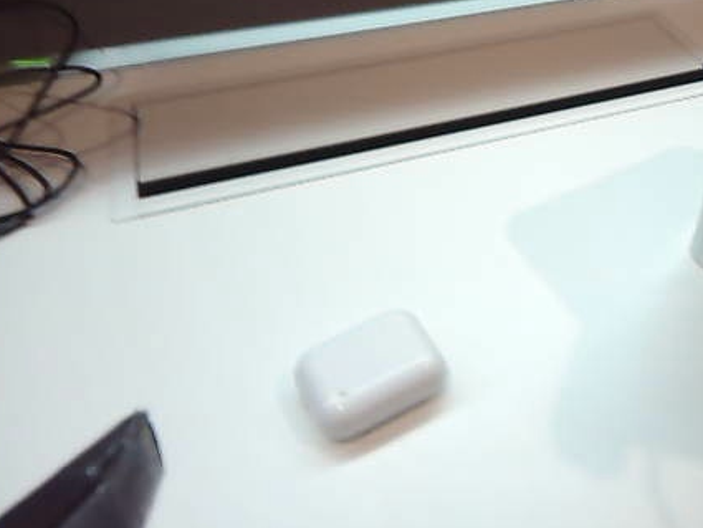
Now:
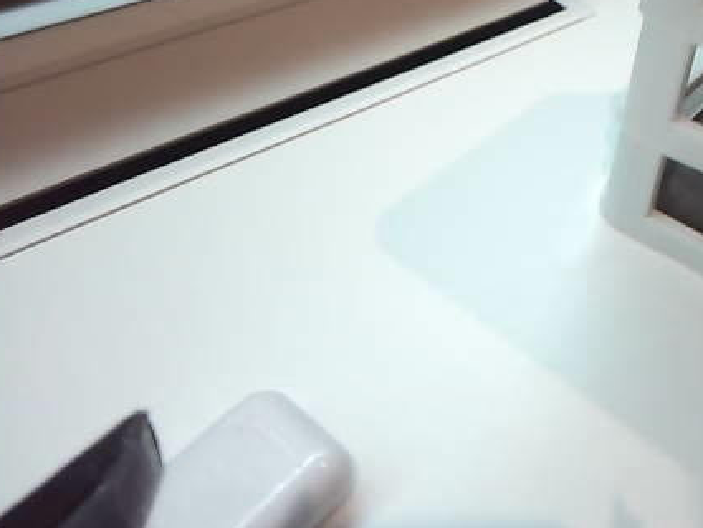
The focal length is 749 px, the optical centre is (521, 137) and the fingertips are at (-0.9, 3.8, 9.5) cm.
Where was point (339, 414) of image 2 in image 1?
[447, 342]
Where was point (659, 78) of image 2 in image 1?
out of view
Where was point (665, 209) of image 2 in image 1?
out of view
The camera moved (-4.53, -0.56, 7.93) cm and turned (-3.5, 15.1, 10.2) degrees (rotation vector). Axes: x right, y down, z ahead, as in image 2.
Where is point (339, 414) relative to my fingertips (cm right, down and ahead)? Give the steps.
Match in image 1: (447, 342)
Lens distortion: small
Corrected for the turn = (447, 342) rotated by (3.5, -15.1, -10.2) degrees = (278, 332)
Parallax in y = 332 - 414 = -82 px
Pixels from centre = 332 - 137 = 195 px
Depth = (focal length · move down - pixels from centre · move ahead) / parallax = (749 · (-0.56) - 195 · 7.93) / (-82) = (-419.44 - 1546.35) / (-82) = -1965.79 / (-82) = 24.0 cm
Right of the camera = (x - centre x) · depth / focal length = (339 - 521) · 24.0 / 749 = -5.8 cm
Down from the camera = (y - centre y) · depth / focal length = (414 - 137) · 24.0 / 749 = 8.9 cm
Offset = (right, down, depth) - fingertips = (-5.8, 8.9, 24.0) - (-0.9, 3.8, 9.5) = (-4.9, 5.1, 14.5) cm
Is that point where the fingertips would close? no
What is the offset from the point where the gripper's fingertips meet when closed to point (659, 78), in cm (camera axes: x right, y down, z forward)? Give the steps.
Match in image 1: out of view, so can't triangulate
Depth ≈ 27.3 cm
Right of the camera = (x - centre x) · depth / focal length = (659 - 521) · 27.3 / 749 = 5.0 cm
Down from the camera = (y - centre y) · depth / focal length = (78 - 137) · 27.3 / 749 = -2.2 cm
Offset = (right, down, depth) - fingertips = (5.0, -2.2, 27.3) - (-0.9, 3.8, 9.5) = (5.9, -6.0, 17.8) cm
Is that point where the fingertips would close? no
